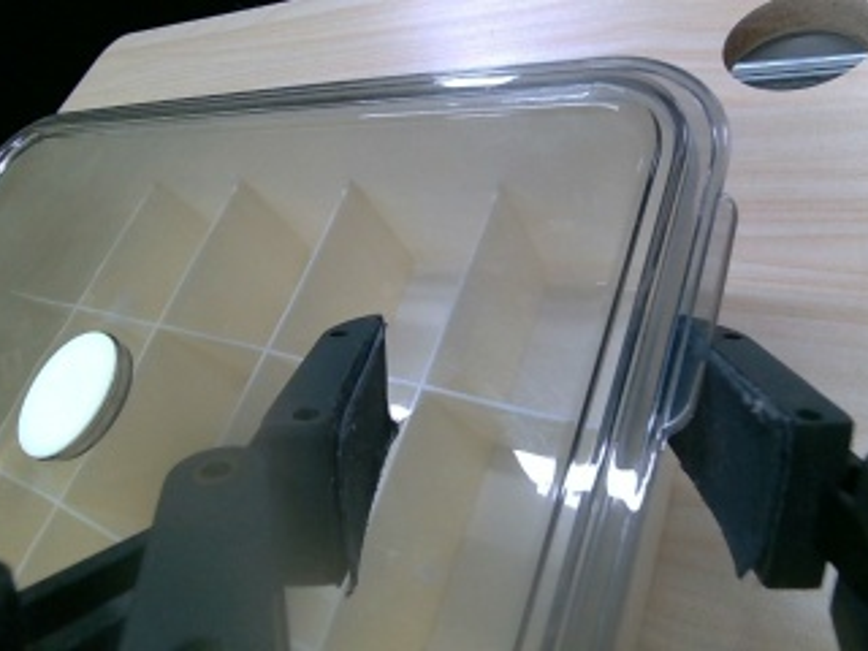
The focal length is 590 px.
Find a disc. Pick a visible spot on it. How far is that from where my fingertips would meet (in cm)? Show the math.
Where the fingertips would meet: pixel (523, 359), depth: about 11.2 cm
Disc: pixel (71, 397), depth: about 14.9 cm
Ahead = object depth - fingertip depth = 14.9 - 11.2 = 3.7 cm
Right of the fingertips: about -11.2 cm
Down from the fingertips: about 1.2 cm
Distance = sqrt(ahead^2 + right^2 + down^2) = sqrt(3.7^2 + (-11.2)^2 + 1.2^2) = 11.9 cm
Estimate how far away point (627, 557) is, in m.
0.087
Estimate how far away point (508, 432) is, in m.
0.163
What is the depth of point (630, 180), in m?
0.146
